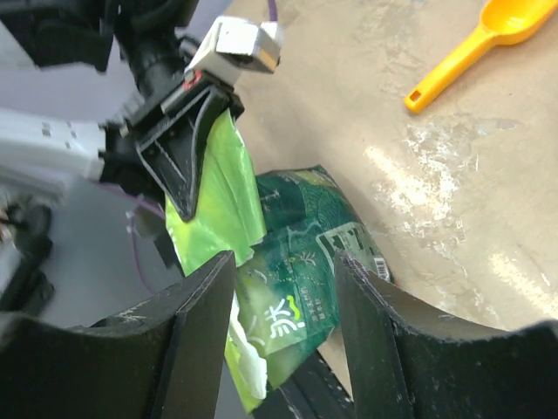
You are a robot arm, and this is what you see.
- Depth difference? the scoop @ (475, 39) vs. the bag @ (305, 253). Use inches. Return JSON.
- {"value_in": 2.6}
